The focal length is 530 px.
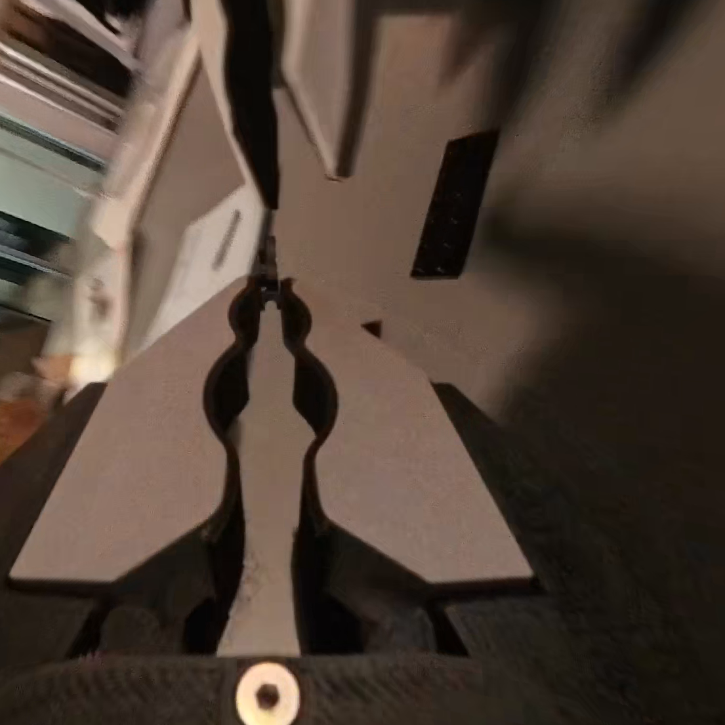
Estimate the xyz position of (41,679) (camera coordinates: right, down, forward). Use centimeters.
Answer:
(-3.2, 3.1, 4.8)

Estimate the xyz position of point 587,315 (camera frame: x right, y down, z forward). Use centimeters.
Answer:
(5.1, -1.2, 13.6)

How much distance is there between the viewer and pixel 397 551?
0.07m

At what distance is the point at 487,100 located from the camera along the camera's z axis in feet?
0.59

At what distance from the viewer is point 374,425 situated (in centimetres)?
8.9

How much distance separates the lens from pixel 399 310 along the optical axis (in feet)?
0.59

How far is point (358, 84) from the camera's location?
0.12 metres

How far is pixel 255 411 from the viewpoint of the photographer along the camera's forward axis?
8.88 inches

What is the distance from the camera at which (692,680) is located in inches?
2.53

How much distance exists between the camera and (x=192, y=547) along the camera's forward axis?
0.218 ft

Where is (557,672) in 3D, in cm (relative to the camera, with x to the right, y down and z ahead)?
(1.9, 3.2, 6.2)

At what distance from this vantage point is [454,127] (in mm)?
186
